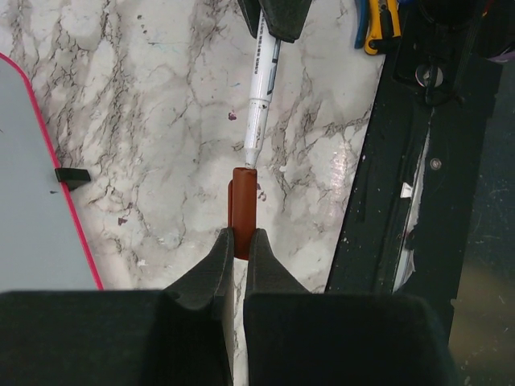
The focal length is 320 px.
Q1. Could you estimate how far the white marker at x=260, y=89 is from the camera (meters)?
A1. About 0.129m

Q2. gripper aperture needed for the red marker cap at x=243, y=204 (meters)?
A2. About 0.012m

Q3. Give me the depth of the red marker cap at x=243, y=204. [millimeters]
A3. About 140mm

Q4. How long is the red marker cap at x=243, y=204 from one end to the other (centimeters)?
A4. About 3.9cm

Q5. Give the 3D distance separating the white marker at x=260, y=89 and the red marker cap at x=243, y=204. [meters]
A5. About 0.049m

